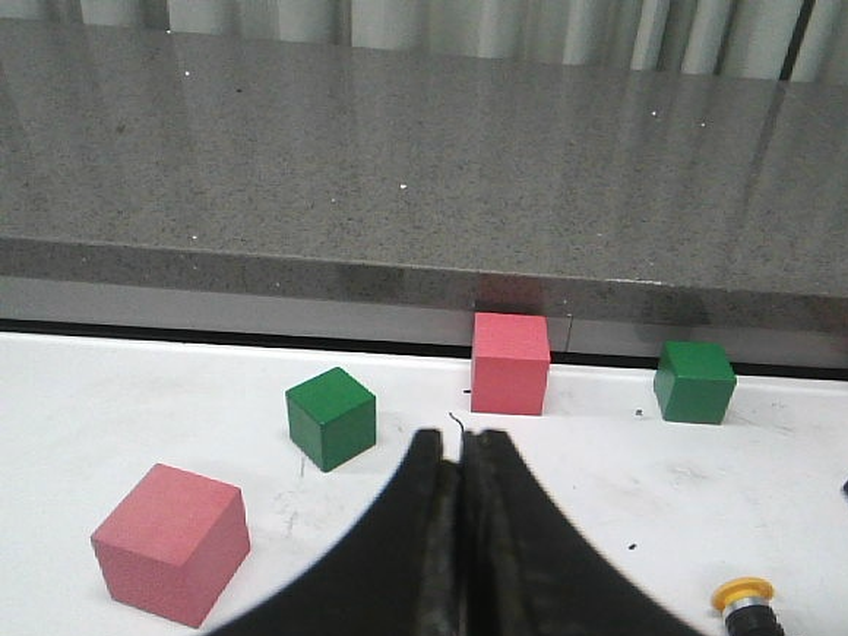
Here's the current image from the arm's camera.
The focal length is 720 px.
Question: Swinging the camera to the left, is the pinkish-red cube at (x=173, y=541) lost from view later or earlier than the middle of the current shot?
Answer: Later

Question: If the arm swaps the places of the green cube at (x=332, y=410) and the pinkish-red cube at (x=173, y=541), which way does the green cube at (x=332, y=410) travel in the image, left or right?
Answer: Left

